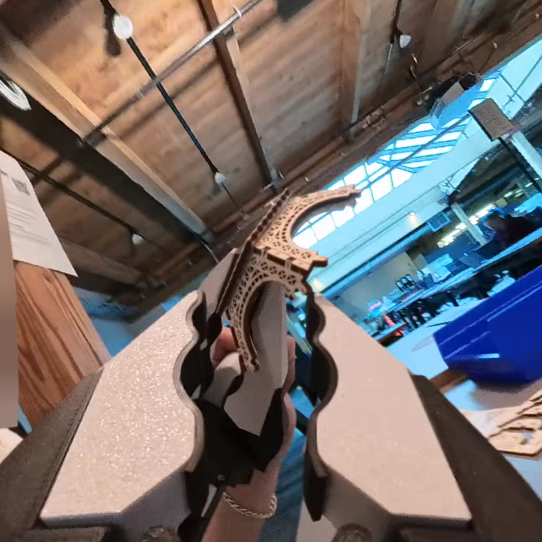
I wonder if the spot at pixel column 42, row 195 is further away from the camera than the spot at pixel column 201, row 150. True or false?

False

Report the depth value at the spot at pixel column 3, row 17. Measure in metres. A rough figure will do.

2.3 m

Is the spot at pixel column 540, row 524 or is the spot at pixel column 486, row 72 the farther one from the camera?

The spot at pixel column 486, row 72

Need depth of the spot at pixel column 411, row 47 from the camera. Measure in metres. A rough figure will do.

5.2 m

